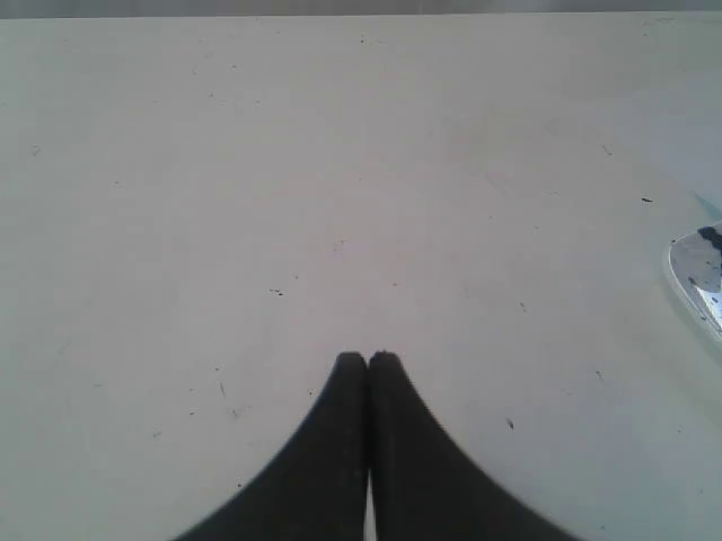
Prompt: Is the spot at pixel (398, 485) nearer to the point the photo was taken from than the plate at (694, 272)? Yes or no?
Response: Yes.

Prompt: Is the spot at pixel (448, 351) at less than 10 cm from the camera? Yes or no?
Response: No.

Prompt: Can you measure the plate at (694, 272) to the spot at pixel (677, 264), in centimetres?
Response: 1.0

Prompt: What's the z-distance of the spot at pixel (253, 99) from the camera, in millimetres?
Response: 505

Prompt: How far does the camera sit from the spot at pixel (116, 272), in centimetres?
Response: 33.9

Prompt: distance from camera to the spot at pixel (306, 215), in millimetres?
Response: 380

